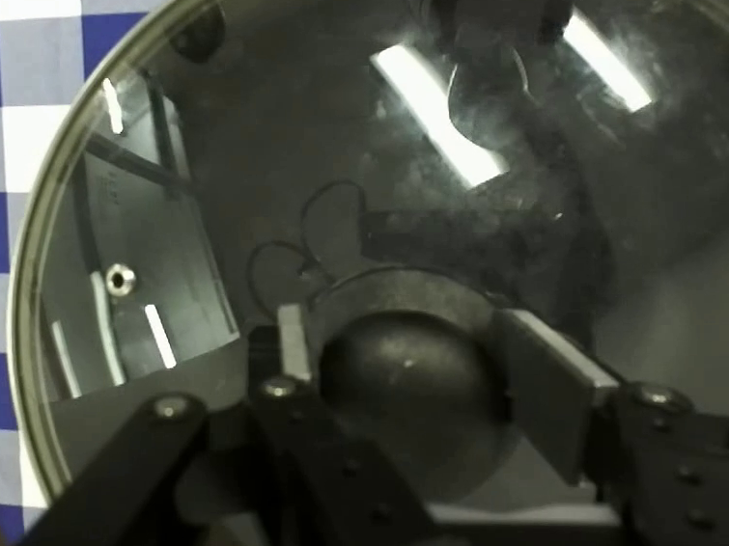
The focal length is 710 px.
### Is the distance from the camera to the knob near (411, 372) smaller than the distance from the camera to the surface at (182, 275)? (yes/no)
yes

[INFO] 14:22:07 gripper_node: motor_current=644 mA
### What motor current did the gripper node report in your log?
The log reports a motor current of 644 mA.

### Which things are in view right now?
I can see a glass lid with a dark knob, a blue and white checked cloth and my gripper's fingers.

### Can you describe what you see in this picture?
My gripper's fingers are on either side of a dark knob on a round, shiny glass lid, with a blue and white checked cloth at the left.

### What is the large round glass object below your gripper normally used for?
Covering a pot or pan

